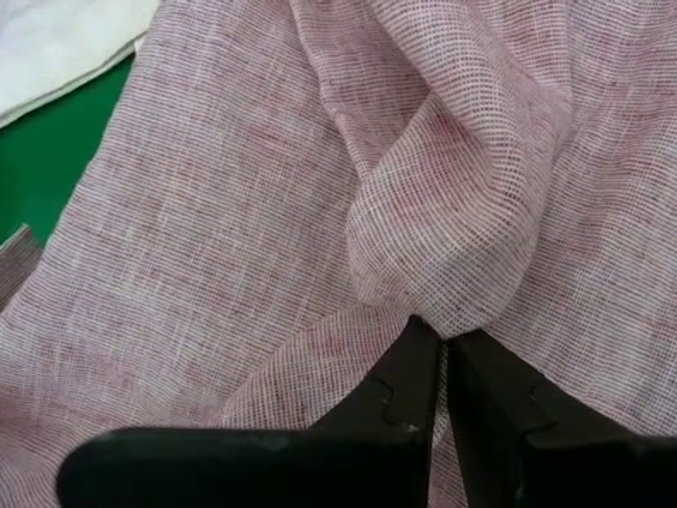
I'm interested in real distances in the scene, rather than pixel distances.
What's the straight distance from the point at [21, 295] over to the point at [540, 392]?
Answer:
I get 6.7 in.
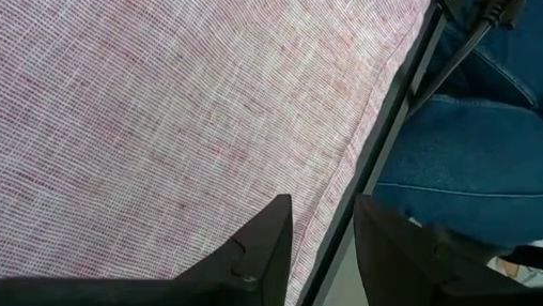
What's the straight distance from the point at [542, 204] over to the point at [160, 151]?
Answer:
I get 20.4 in.
